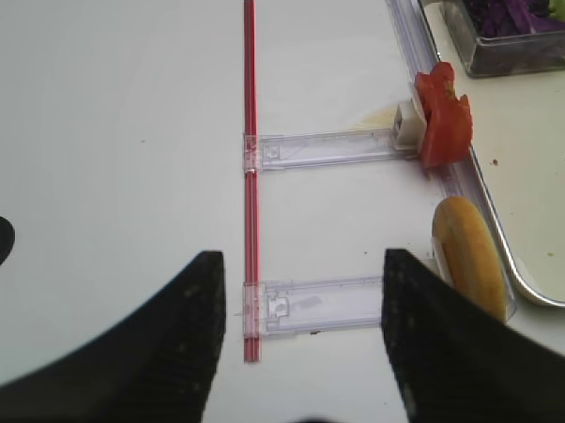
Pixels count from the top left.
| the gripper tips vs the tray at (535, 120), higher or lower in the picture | lower |
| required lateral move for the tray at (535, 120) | right |
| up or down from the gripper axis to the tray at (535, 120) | down |
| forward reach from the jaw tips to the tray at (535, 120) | 30.2 cm |
